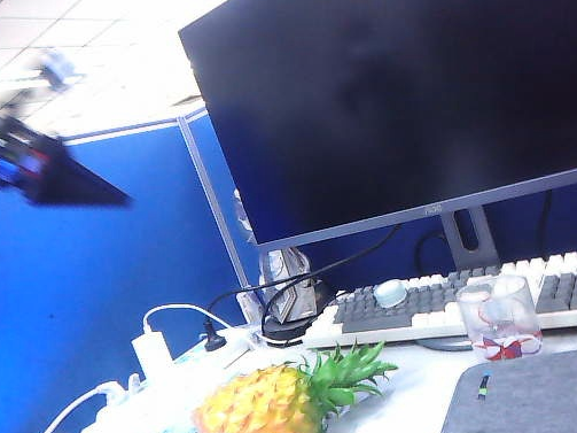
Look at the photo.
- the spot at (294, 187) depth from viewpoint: 79 centimeters
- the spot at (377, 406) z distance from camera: 59 centimeters
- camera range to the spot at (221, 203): 115 centimeters
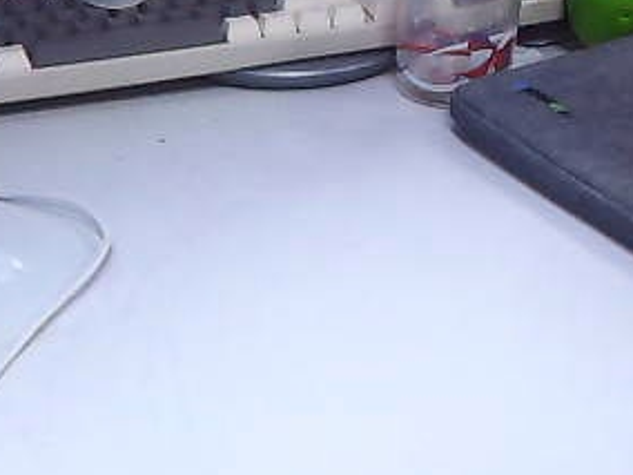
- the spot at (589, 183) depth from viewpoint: 51 centimeters
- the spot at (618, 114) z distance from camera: 57 centimeters
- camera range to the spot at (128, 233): 51 centimeters
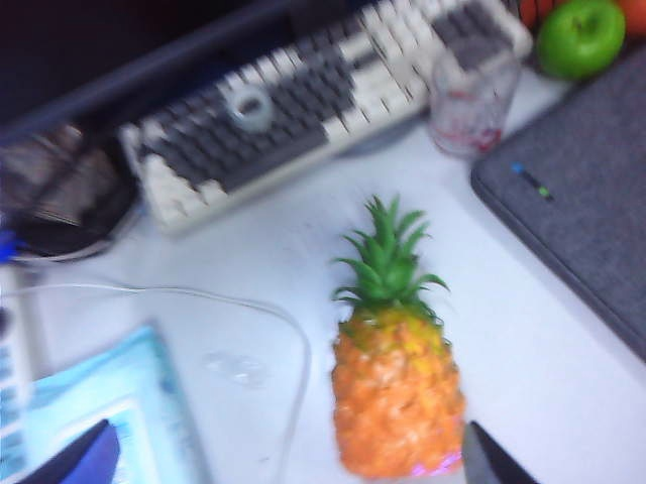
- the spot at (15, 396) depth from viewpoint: 41 centimeters
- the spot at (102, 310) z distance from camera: 48 centimeters
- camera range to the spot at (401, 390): 31 centimeters
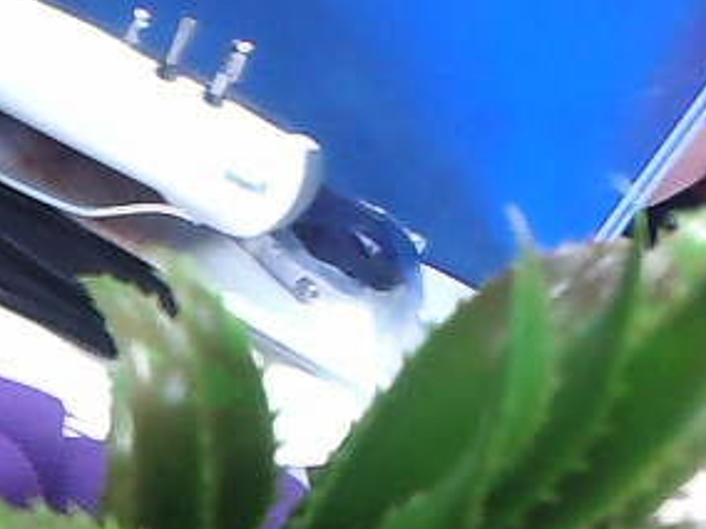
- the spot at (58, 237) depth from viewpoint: 38 centimeters
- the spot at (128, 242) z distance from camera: 40 centimeters
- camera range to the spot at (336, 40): 58 centimeters
